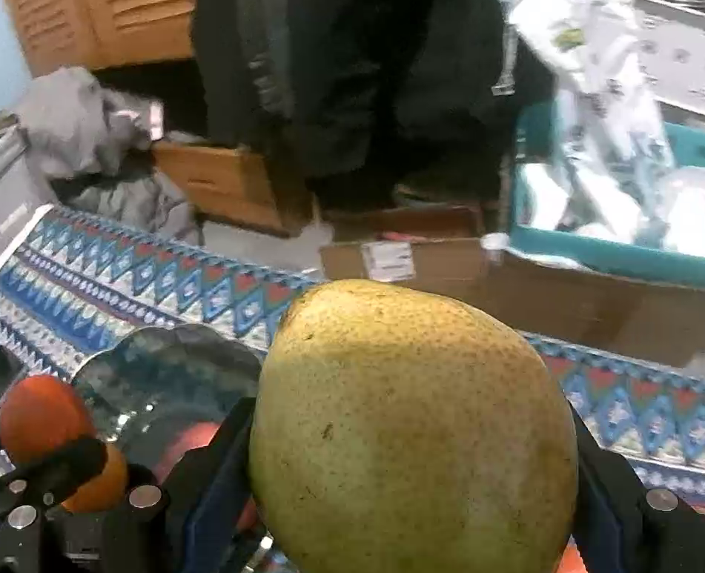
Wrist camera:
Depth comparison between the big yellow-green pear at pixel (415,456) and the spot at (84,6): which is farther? The spot at (84,6)
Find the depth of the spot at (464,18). 46.3 cm
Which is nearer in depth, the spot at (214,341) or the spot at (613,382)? The spot at (613,382)
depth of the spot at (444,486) 7.2 cm
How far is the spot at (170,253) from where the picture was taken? 44.6 cm
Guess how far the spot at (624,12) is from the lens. 40.7 cm
